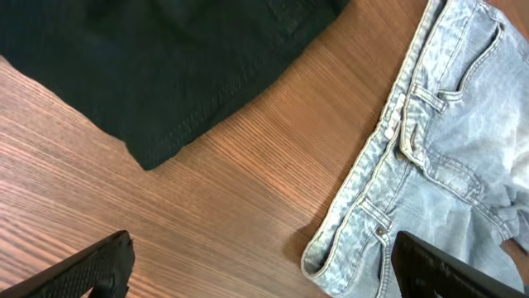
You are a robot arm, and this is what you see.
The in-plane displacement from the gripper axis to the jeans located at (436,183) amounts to 20 centimetres right and 10 centimetres down.
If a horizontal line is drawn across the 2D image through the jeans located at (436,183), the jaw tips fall below it.
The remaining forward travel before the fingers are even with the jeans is 19 centimetres.
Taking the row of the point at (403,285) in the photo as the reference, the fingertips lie above it.
